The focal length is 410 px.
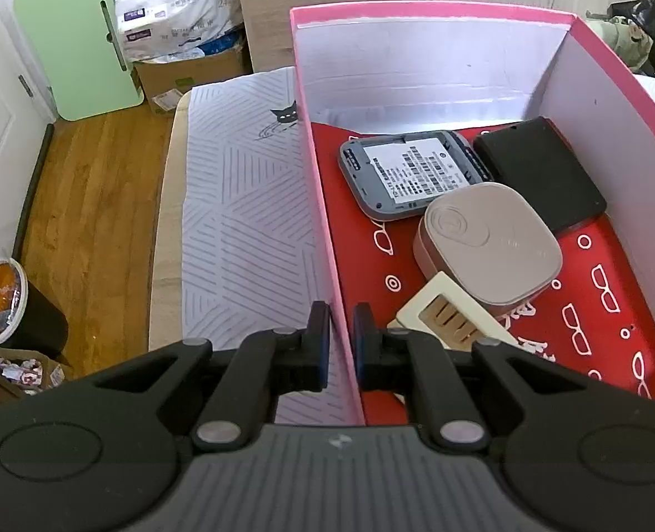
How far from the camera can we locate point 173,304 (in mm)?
257

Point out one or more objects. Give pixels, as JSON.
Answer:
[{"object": "pink box", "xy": [329, 227]}]

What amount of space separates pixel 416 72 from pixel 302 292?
0.171m

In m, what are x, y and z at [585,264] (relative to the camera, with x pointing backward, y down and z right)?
(-0.241, 0.003, 0.173)

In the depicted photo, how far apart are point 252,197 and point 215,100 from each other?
11.6 centimetres

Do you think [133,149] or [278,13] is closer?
[278,13]

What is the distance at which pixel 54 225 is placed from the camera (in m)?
1.167

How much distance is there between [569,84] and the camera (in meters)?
0.258

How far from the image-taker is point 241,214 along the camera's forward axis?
0.282 metres

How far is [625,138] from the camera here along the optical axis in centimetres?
21.6

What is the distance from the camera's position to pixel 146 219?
45.72 inches

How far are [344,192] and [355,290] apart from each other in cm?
6.4

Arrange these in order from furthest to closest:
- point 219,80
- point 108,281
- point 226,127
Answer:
point 219,80, point 108,281, point 226,127

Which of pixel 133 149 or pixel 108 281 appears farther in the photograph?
pixel 133 149

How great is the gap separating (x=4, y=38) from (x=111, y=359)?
1189 mm

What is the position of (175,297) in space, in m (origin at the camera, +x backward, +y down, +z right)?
(-0.259, 0.022, -0.099)

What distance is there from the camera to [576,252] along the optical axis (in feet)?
0.805

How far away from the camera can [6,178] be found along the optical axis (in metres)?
1.070
